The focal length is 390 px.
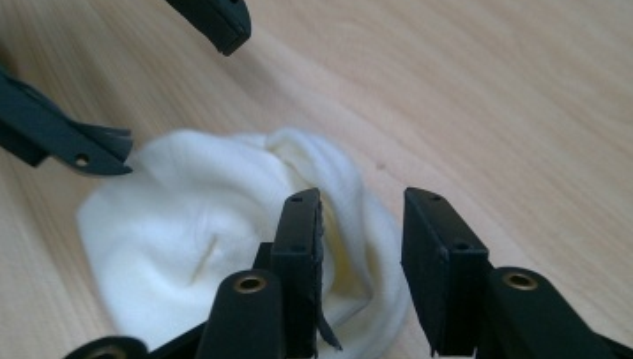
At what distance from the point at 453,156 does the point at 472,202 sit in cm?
2.4

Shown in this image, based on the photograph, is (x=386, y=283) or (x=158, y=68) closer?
(x=386, y=283)

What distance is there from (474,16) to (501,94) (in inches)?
2.36

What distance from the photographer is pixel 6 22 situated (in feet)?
0.670

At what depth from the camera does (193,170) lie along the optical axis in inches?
3.81

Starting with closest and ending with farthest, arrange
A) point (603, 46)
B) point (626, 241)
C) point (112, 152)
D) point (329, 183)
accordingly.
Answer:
1. point (329, 183)
2. point (112, 152)
3. point (626, 241)
4. point (603, 46)

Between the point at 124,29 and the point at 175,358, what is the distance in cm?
19.8

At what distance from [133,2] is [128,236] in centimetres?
16.6

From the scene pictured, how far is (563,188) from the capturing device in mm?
164

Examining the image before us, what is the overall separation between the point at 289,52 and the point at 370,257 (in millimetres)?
136

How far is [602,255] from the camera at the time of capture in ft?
0.487

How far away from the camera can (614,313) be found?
13.7 cm

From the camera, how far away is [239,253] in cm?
9.4

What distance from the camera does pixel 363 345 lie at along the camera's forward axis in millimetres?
98

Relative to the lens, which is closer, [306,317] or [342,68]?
[306,317]

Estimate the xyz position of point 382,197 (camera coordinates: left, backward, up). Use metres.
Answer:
(-0.028, -0.159, -0.007)

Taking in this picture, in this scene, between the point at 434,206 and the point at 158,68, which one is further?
the point at 158,68

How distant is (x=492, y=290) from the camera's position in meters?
0.062

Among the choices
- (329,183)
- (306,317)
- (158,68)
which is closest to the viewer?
(306,317)

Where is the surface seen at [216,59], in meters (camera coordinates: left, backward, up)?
(0.050, -0.197, 0.060)

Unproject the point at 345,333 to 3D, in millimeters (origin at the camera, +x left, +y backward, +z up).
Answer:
(-8, -97, -39)

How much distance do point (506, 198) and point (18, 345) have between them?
0.187 metres

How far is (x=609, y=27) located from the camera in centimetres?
22.0
